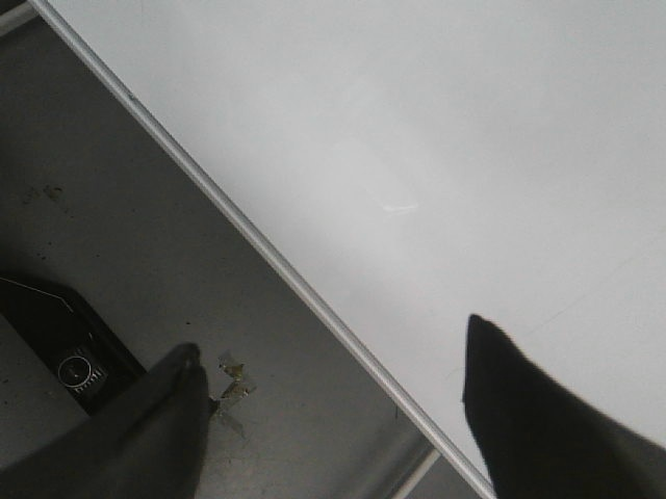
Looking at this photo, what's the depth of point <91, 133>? 114.3 cm
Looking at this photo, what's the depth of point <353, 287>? 41.8 cm
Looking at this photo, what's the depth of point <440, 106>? 31.8 cm
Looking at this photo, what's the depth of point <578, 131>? 28.4 cm
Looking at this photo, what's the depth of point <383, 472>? 110.5 cm
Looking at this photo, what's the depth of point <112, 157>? 113.9 cm
